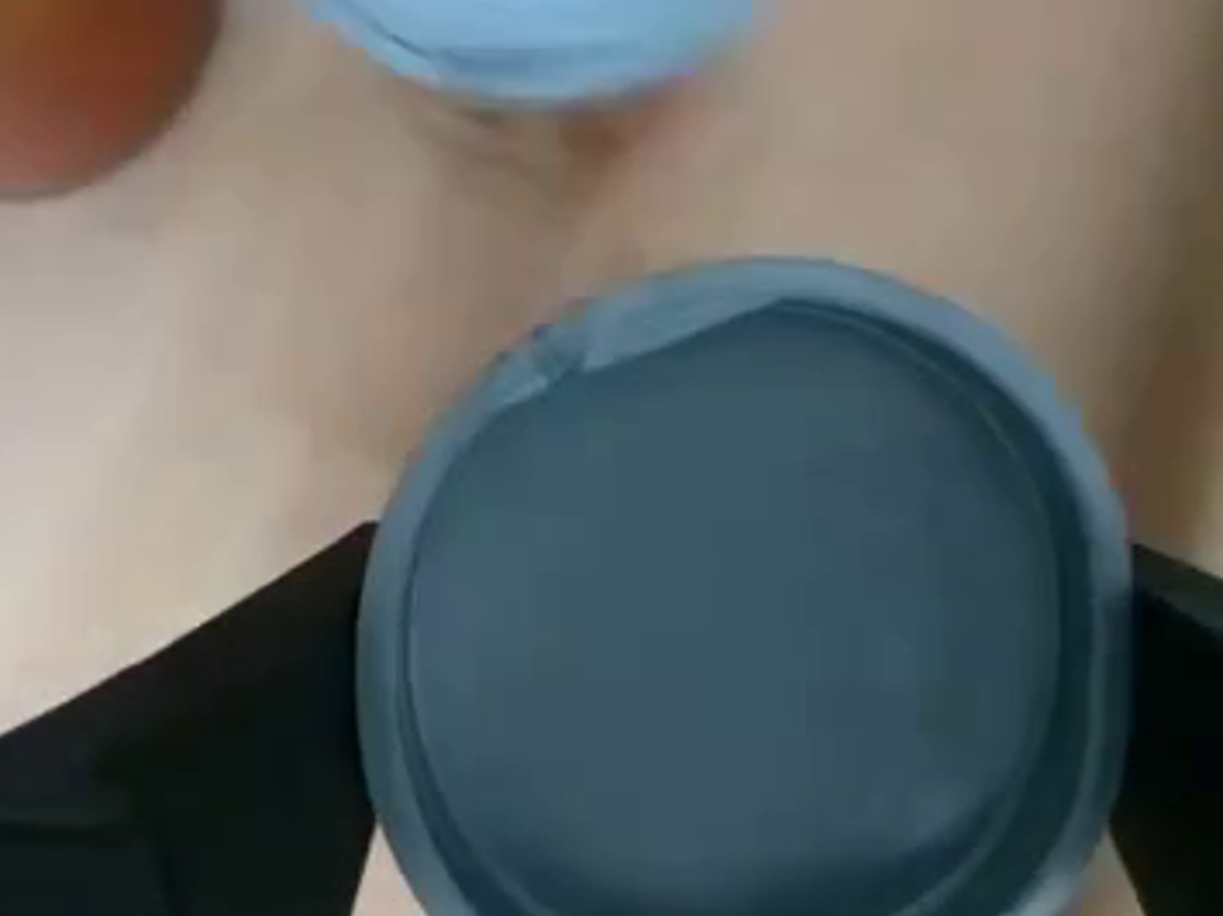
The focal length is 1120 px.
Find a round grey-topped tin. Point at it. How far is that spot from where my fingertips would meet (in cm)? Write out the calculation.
Where the fingertips would meet: pixel (741, 563), depth ≈ 10.9 cm
Round grey-topped tin: pixel (745, 625), depth ≈ 9.6 cm
Forward = object depth − fingertip depth = 9.6 − 10.9 = -1.3 cm
Right of the fingertips ≈ -0.1 cm
Down from the fingertips ≈ 0.3 cm
Distance = √(forward² + right² + down²) = √((-1.3)² + (-0.1)² + 0.3²) = 1.3 cm
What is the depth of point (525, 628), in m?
0.10
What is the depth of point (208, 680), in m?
0.07
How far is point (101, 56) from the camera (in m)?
0.14
